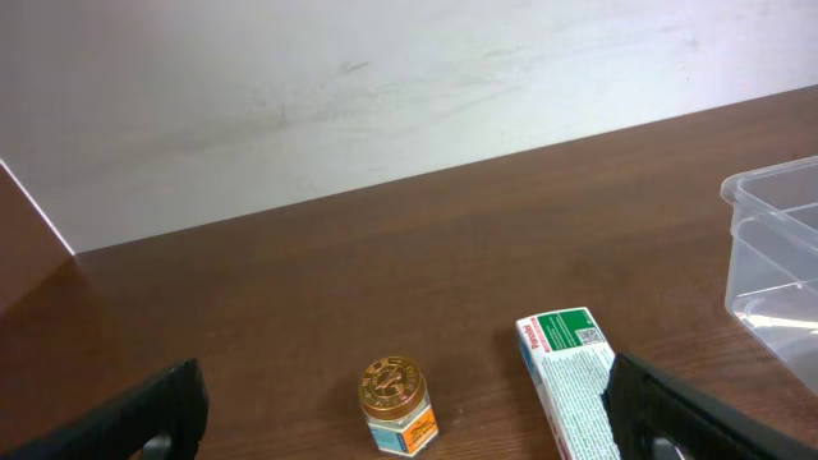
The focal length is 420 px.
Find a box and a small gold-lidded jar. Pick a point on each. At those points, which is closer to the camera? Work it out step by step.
Box: at (566, 350), depth ≈ 26.3 cm
Small gold-lidded jar: at (393, 394), depth ≈ 23.5 cm
Compare the depths: 23.5 < 26.3
Closer: small gold-lidded jar
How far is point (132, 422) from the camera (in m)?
0.070
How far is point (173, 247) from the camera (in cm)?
61.1
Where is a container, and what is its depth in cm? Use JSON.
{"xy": [771, 193], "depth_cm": 25.7}
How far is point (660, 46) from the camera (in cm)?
56.2
